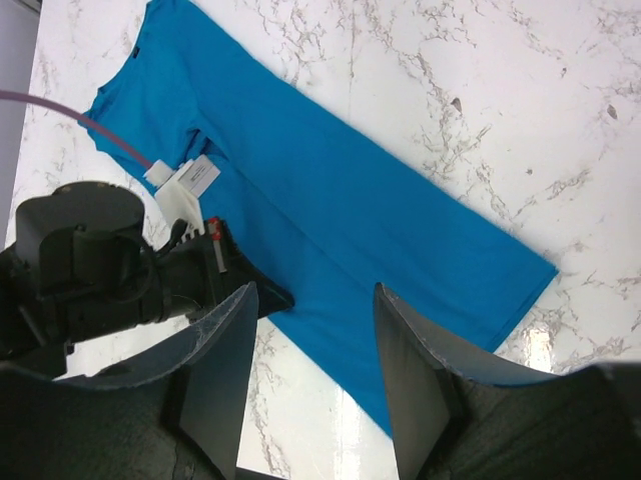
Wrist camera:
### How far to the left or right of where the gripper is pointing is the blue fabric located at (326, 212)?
1.1cm to the right

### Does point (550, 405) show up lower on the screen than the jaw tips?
yes

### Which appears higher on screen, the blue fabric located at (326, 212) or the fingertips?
the blue fabric located at (326, 212)

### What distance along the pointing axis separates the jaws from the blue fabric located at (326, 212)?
21.2cm

